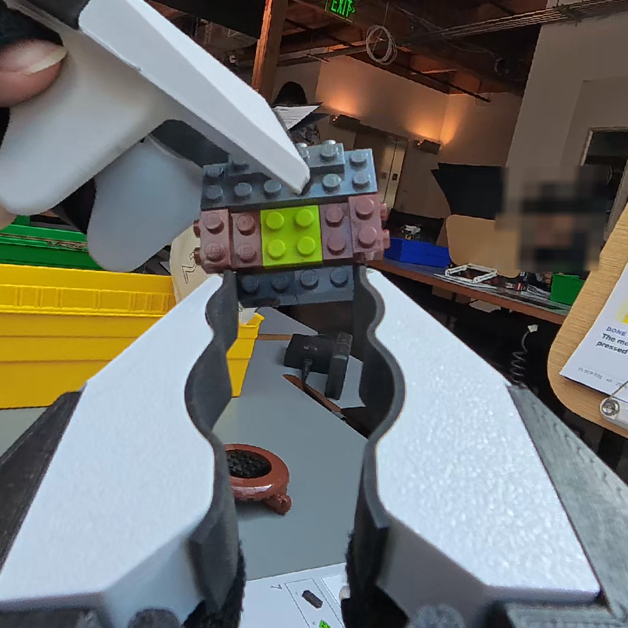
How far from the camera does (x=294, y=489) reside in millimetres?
477

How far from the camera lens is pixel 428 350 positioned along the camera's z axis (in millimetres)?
103

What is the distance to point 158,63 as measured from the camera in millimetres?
125

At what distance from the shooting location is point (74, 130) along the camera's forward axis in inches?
5.26

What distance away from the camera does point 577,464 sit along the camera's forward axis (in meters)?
0.080

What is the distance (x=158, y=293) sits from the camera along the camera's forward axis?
2.511 feet

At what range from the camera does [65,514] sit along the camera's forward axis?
0.234 feet
